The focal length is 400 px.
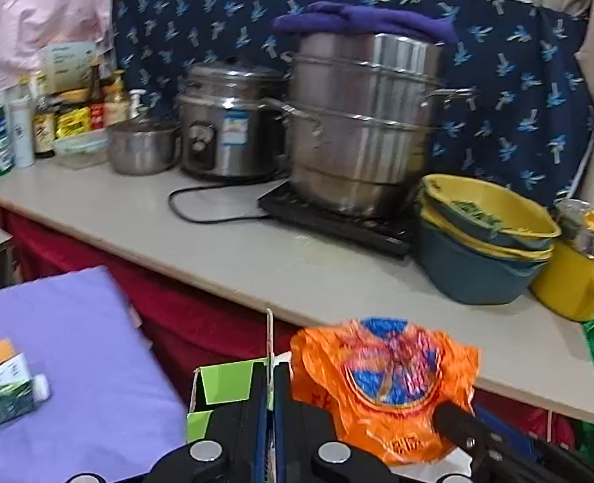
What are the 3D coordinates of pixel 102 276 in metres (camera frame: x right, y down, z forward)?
(-0.297, 0.051, 0.553)

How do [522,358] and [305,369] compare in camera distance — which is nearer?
[305,369]

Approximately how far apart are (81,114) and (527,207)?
112.1 cm

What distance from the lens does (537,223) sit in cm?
56.8

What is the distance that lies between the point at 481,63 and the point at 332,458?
3.118 ft

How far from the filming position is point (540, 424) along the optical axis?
55.5 cm

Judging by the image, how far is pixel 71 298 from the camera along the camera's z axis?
491mm

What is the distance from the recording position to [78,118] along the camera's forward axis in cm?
97.3

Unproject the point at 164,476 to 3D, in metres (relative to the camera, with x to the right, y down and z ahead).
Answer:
(-0.025, 0.045, 0.064)

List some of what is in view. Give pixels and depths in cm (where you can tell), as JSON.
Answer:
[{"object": "counter", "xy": [270, 252], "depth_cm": 61.7}, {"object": "rice cooker", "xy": [229, 127], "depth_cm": 79.5}, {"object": "green carton", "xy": [222, 384]}, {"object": "yellow pot", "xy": [585, 265], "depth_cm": 51.0}]

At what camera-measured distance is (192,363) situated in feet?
2.21

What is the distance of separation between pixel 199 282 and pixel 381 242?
0.29m

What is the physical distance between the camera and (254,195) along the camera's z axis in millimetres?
833

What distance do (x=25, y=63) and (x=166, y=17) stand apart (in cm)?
45.6

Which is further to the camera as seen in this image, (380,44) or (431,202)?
(431,202)

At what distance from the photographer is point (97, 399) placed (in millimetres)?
355

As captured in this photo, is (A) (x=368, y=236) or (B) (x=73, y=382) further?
(A) (x=368, y=236)

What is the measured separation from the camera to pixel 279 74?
82.7cm
